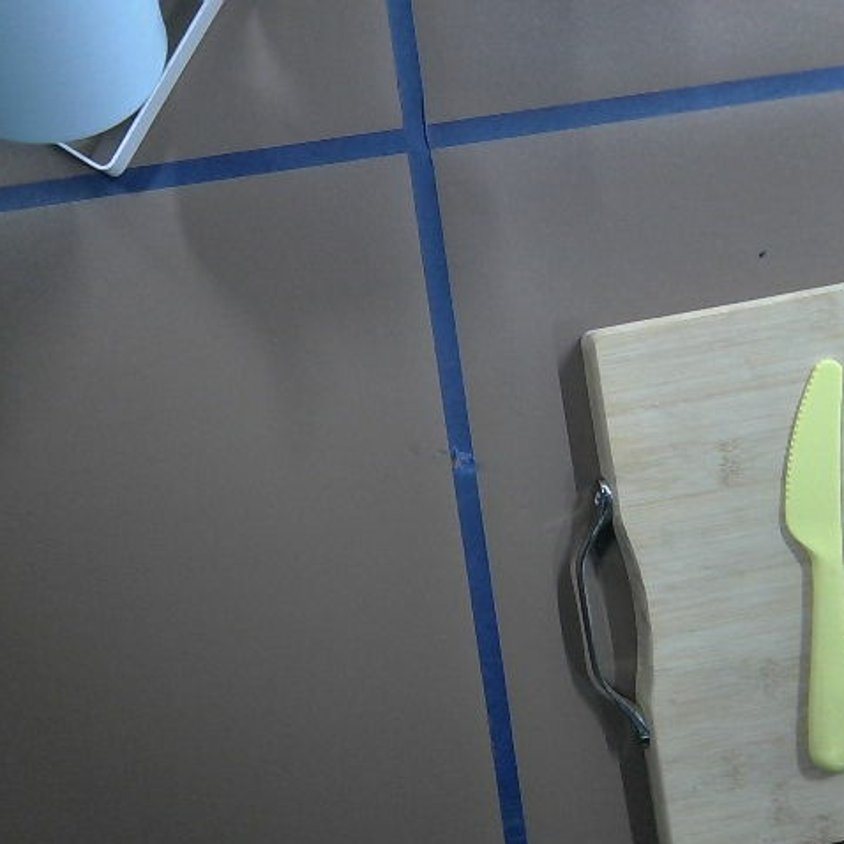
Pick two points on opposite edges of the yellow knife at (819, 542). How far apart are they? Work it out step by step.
True span ≈ 16.8 cm
Opposite edges: (809, 376), (833, 771)
Span in the image = √((833 − 809)² + (771 − 376)²) = 396 px
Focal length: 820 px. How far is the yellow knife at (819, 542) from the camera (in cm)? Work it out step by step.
Depth = focal length × true span ÷ span in the image = 820 × 16.8 ÷ 396 = 34.8 cm
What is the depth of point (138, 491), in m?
0.34
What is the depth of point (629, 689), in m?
0.36
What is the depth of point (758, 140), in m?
0.34
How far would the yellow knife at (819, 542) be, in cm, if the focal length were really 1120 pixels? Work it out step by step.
Depth = focal length × true span ÷ span in the image = 1120 × 16.8 ÷ 396 = 47.5 cm
